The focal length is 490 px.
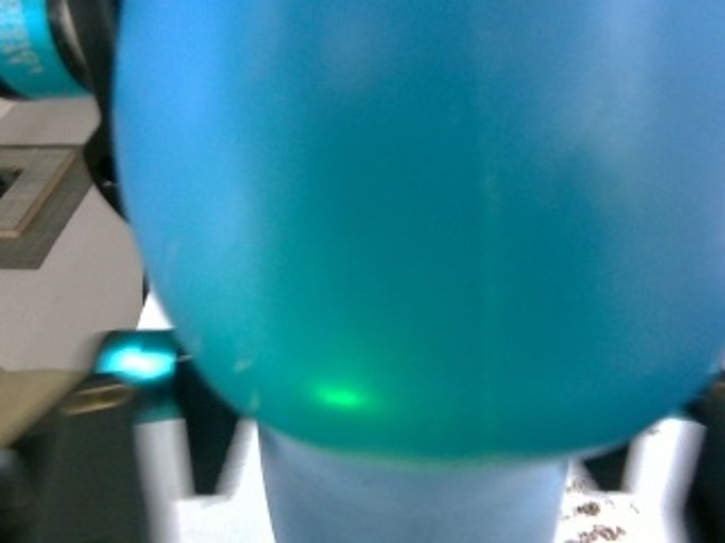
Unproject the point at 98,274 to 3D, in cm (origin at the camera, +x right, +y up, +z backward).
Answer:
(-54.4, -0.7, -98.5)

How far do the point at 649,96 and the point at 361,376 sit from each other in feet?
0.113

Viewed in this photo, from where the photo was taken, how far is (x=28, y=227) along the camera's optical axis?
1073 mm

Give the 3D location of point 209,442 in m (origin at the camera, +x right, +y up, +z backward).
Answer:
(-0.027, -0.030, -0.085)

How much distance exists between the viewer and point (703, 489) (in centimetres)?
6.3

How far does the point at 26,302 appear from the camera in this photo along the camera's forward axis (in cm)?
92.4

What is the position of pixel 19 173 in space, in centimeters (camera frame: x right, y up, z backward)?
(-82.5, 23.7, -113.3)

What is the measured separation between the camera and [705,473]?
63 mm

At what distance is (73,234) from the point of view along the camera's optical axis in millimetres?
1067

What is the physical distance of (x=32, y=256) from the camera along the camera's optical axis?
1.010m

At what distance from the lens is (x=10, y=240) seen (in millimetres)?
1020

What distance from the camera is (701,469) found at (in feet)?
0.209

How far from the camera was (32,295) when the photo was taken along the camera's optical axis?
0.937 metres

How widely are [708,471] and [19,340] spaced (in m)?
1.050
